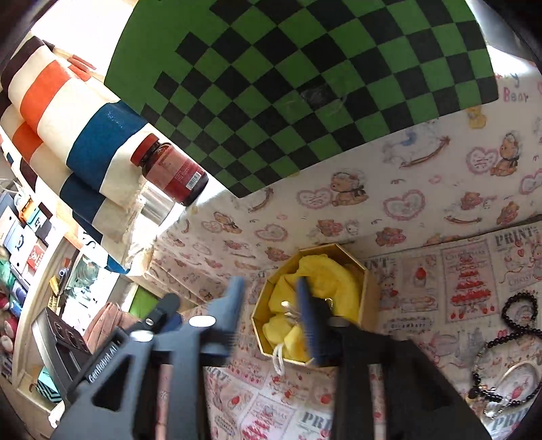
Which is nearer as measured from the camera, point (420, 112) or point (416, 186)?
point (420, 112)

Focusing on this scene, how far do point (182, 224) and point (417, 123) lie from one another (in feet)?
0.867

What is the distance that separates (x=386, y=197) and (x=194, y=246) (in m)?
0.264

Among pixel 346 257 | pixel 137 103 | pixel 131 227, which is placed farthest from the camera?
pixel 131 227

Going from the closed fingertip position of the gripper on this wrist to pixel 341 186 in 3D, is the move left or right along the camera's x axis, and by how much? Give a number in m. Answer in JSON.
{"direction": "right", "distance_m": 0.049}

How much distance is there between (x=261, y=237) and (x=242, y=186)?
10.1 centimetres

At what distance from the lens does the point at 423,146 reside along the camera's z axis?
0.092 metres

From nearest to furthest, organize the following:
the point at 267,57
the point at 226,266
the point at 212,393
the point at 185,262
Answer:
the point at 267,57
the point at 212,393
the point at 226,266
the point at 185,262

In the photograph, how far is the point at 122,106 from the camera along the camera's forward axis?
17.5 centimetres

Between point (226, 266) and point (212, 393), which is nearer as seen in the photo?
point (212, 393)

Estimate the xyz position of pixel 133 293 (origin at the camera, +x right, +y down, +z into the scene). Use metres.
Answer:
(-0.861, 0.411, 1.050)

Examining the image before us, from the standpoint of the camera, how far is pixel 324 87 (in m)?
0.068

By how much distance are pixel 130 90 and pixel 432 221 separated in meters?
0.237

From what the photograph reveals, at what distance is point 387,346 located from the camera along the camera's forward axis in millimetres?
66

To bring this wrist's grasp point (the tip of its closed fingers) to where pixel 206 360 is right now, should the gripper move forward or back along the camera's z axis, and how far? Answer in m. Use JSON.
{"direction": "back", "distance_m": 0.064}

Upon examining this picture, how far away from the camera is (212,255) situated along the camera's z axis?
11.97 inches

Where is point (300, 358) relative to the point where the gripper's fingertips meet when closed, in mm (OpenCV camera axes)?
(23, 67, 12)

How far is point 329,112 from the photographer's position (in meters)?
0.078

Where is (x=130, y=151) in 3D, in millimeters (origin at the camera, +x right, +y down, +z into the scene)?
(-179, -99, 208)

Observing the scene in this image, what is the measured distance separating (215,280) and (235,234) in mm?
225

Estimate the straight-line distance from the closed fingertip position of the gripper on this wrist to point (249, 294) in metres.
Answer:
0.186

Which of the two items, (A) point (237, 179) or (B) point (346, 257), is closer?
(A) point (237, 179)

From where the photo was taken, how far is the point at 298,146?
3.83 inches

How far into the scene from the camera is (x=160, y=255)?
1.327 ft

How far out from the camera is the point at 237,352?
0.236 metres

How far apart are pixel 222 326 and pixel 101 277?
4.374 ft

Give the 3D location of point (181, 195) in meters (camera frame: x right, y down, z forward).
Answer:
(-0.110, -0.041, 0.239)
